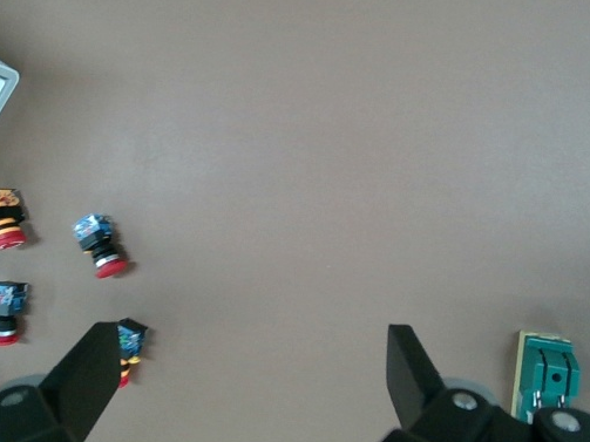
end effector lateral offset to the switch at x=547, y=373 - 269mm right
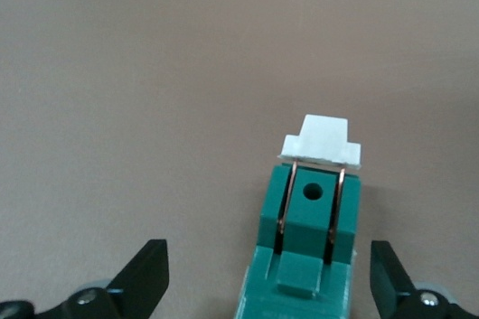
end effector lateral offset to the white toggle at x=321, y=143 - 25mm right
